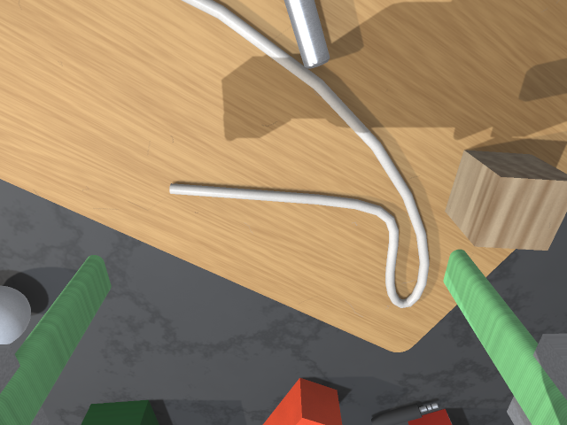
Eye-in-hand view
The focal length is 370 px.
how much do we shift the wrist sideways to center the fingers on the cube near <508, 200>
A: 0.100 m to the right
B: 0.100 m to the left
A
teleop check: sideways distance from claw to the plug?
A: 0.092 m to the left
B: 0.092 m to the right
B
how far left right up down to get on the spot at <447, 34>
A: 0.075 m to the right, then 0.058 m down
B: 0.075 m to the left, then 0.058 m down
C: 0.075 m to the left, then 0.058 m up
D: 0.075 m to the right, then 0.058 m up
D
how far ahead along the gripper direction is the cube near <508, 200>
A: 0.053 m
B: 0.037 m
A
For a straight-on approach to the spot at <524, 21>, what lateral and vertical repositioning does the gripper need first?
A: 0.107 m to the right, then 0.062 m down
B: 0.107 m to the left, then 0.062 m up
C: 0.107 m to the right, then 0.062 m up
D: 0.107 m to the left, then 0.062 m down
C
To get the plug straight ahead of the gripper, up or down in its camera view?
A: up
B: down
B
Exercise: find the lateral displacement from the fingertips to the spot at <314, 165>.
0.019 m to the right
